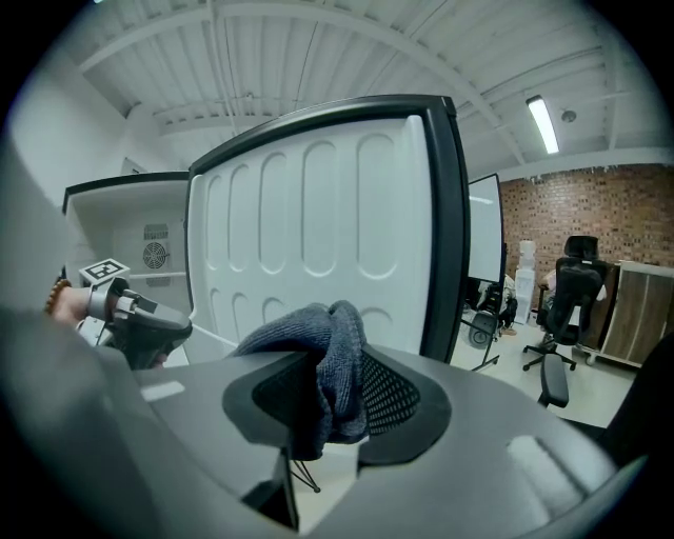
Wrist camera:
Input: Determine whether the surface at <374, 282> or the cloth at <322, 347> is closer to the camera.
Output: the cloth at <322, 347>
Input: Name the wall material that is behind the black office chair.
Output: Brick
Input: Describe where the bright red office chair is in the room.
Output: The office chair in view is black, not red, and it stands on the right in front of the wall.
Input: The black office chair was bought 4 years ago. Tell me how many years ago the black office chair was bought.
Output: The black office chair was bought 4 years ago.
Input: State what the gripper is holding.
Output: A dark blue-grey knitted cloth
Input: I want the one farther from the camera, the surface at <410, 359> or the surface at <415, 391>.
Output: the surface at <410, 359>
